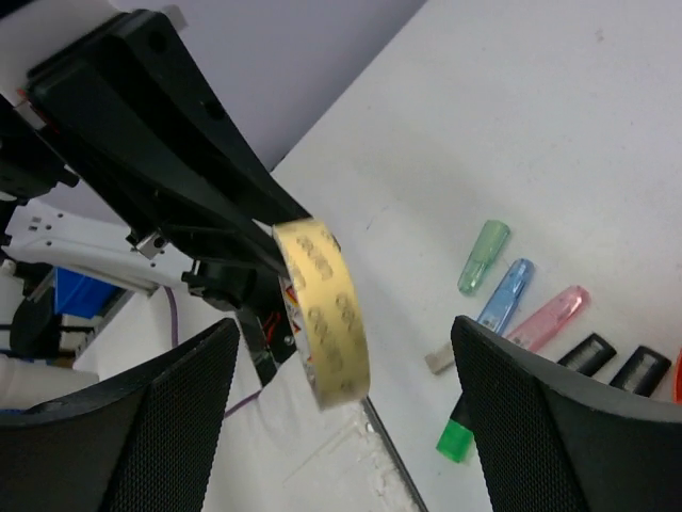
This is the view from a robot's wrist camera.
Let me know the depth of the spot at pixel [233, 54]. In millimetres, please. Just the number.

652

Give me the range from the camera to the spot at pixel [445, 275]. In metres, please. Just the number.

0.472

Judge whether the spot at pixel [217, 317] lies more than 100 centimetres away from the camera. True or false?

False.

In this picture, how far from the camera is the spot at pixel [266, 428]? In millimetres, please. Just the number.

541

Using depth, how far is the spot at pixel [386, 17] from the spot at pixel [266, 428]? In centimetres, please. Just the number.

67.8

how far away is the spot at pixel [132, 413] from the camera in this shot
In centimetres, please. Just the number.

7.4

